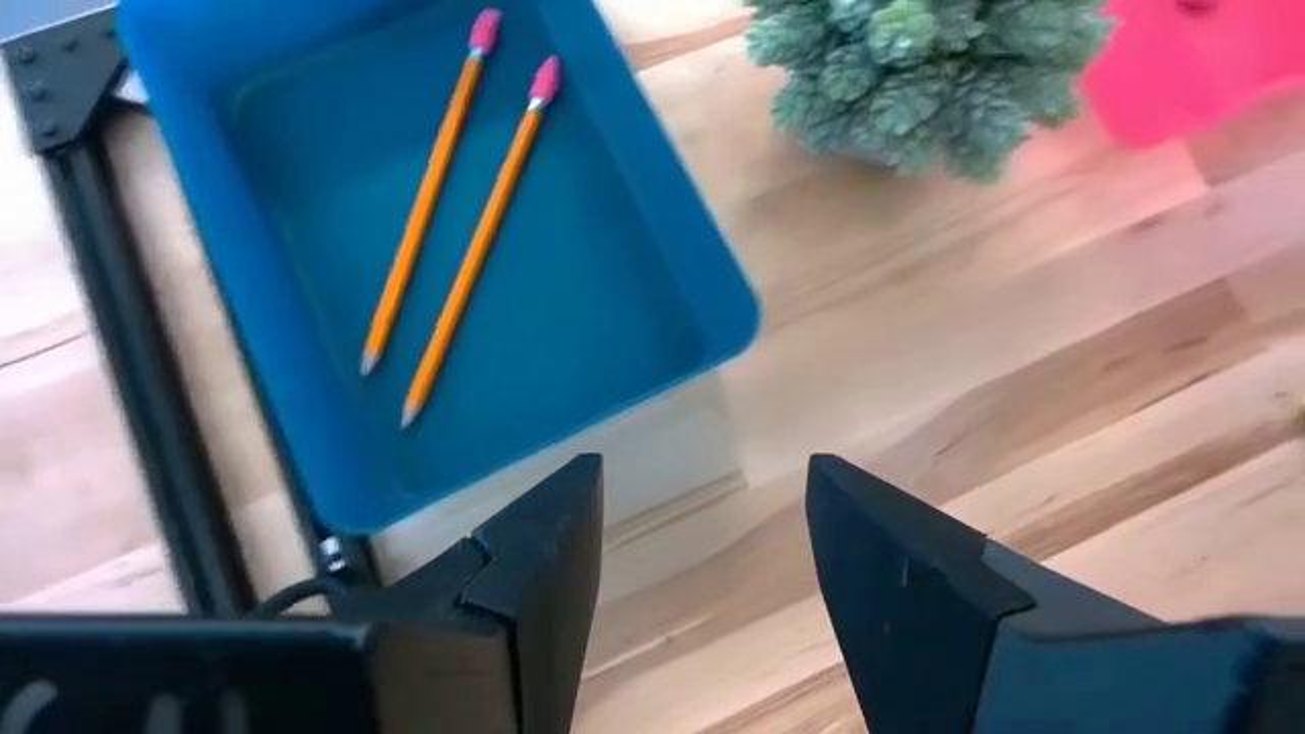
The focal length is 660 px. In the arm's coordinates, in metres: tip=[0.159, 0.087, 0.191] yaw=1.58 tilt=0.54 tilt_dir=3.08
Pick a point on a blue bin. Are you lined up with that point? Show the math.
Blue bin: pixel (300, 84)
Spot straight below the gripper: (660, 497)
Error right in the image ≈ -0.186 m
Error up in the image ≈ 0.209 m
Image right, in the arm's axes = (cos(yaw), sin(yaw)) = (cos(1.58), sin(1.58)) = (-0.009, 1.000)
Image up, in the arm's axes = (-sin(yaw), cos(yaw)) = (-1.000, -0.009)
Move = error right × image right + error up × image up = -0.186 × (-0.009, 1.000) + 0.209 × (-1.000, -0.009) = (-0.207, -0.188) m
New position = tip + move = (0.159, 0.087) + (-0.207, -0.188) = (-0.048, -0.101) m
Length of the move = √((-0.207)² + (-0.188)²) = 0.280 m
Lined up (within 0.02 m)? 0.280 ≥ 0.02, so no
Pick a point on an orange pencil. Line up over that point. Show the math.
Orange pencil: pixel (551, 72)
Spot straight below the gripper: (660, 497)
Error right in the image ≈ -0.057 m
Error up in the image ≈ 0.213 m
Image right, in the arm's axes = (cos(yaw), sin(yaw)) = (cos(1.58), sin(1.58)) = (-0.009, 1.000)
Image up, in the arm's axes = (-sin(yaw), cos(yaw)) = (-1.000, -0.009)
Move = error right × image right + error up × image up = -0.057 × (-0.009, 1.000) + 0.213 × (-1.000, -0.009) = (-0.212, -0.059) m
New position = tip + move = (0.159, 0.087) + (-0.212, -0.059) = (-0.053, 0.028) m
Length of the move = √((-0.212)² + (-0.059)²) = 0.220 m
Lined up before the move (within 0.02 m)? 0.220 ≥ 0.02, so no
